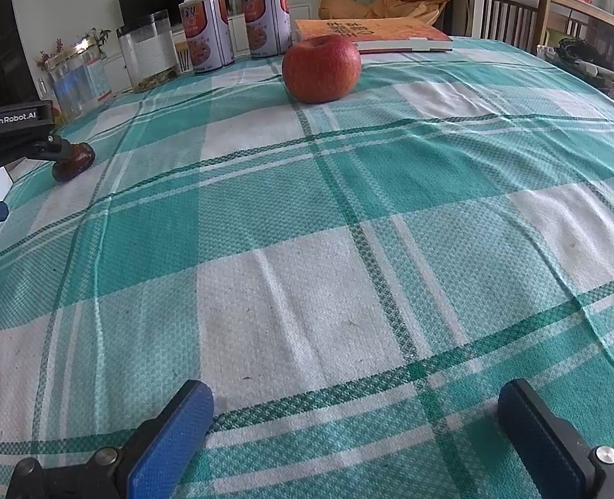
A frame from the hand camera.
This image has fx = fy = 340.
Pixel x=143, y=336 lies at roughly 5.3 inches from the camera.
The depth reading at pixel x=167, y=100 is 14.2 inches.
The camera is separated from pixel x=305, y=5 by 85.2 inches.
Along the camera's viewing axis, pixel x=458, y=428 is 3.6 inches out.
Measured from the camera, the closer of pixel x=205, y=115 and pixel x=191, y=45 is pixel x=205, y=115.
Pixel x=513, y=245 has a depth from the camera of 5.6 inches.
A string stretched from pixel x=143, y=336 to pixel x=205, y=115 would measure 9.2 inches.
